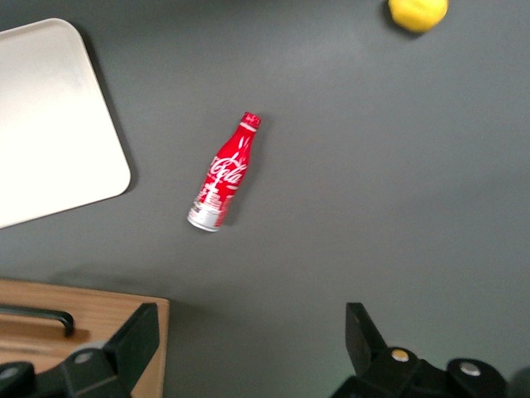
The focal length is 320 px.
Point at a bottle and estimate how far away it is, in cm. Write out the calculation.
Location: (227, 170)
Edges: (201, 228), (252, 113)
Size in the image = √((252 − 201)² + (228 − 113)²) = 126 px
Real size ≈ 18.8 cm
Distance = focal length × real size / size in the image = 320 × 18.8 / 126 = 47.7 cm
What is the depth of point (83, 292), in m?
0.53
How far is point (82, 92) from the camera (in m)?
0.49
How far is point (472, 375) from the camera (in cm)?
8.5
